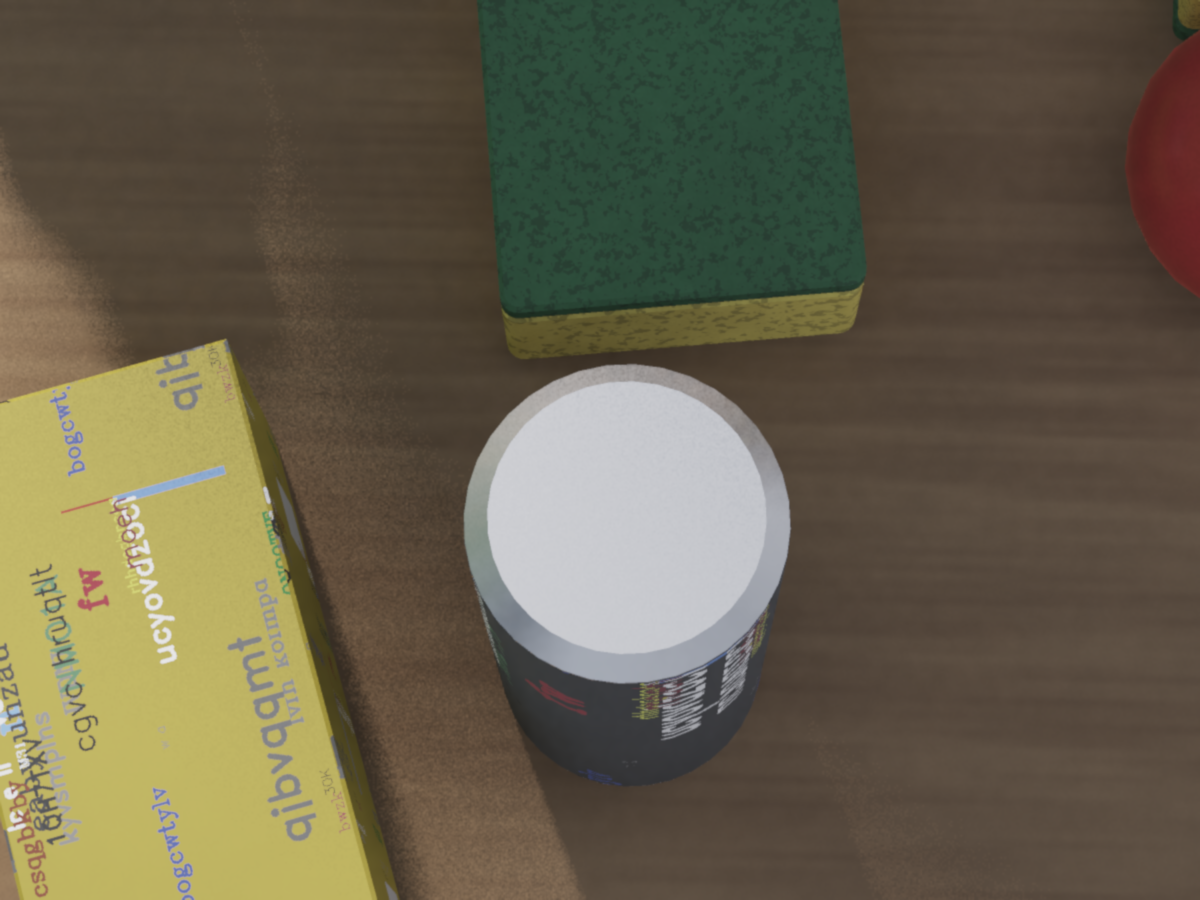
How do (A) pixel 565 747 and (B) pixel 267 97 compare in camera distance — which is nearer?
(A) pixel 565 747

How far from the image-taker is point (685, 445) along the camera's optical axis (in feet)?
1.569

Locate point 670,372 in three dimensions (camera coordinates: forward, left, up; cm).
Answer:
(48.5, -1.2, 1.3)

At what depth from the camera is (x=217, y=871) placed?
52.2 cm

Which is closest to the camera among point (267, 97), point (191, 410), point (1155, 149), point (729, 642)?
point (729, 642)

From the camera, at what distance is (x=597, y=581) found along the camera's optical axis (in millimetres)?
473

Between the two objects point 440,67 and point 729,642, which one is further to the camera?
point 440,67

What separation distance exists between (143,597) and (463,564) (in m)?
0.094

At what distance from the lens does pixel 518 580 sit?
1.553ft

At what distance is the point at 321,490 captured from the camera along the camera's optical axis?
61.5 centimetres

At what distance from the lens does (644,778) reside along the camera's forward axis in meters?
0.584

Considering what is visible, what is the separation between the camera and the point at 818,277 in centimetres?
58.6

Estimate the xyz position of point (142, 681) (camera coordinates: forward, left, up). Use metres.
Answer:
(0.531, 0.082, -0.042)

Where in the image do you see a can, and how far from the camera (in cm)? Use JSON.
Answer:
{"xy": [628, 568], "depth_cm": 47.4}

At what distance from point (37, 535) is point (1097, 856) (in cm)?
22.1

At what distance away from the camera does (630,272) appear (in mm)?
587

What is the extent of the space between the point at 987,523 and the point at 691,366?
0.229ft

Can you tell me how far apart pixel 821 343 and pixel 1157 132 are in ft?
0.275
